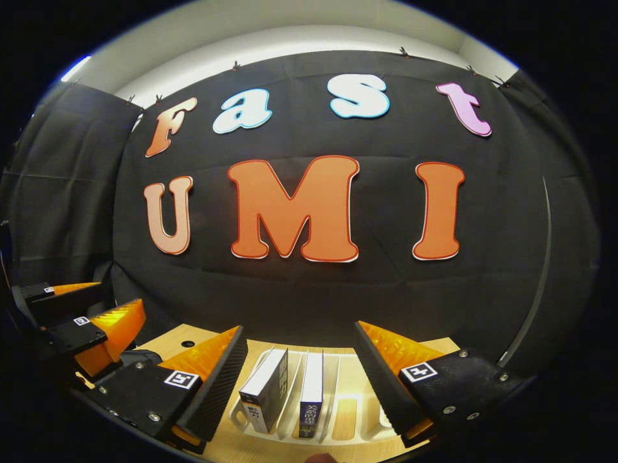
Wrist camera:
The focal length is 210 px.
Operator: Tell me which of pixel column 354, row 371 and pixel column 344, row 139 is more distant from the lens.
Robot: pixel column 344, row 139
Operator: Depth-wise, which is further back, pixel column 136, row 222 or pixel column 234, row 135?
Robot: pixel column 136, row 222
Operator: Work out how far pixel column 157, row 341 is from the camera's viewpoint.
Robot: 545 mm
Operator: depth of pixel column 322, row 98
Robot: 504 mm
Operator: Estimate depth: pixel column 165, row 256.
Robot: 659 mm
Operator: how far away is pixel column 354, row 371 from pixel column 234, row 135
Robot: 791 mm
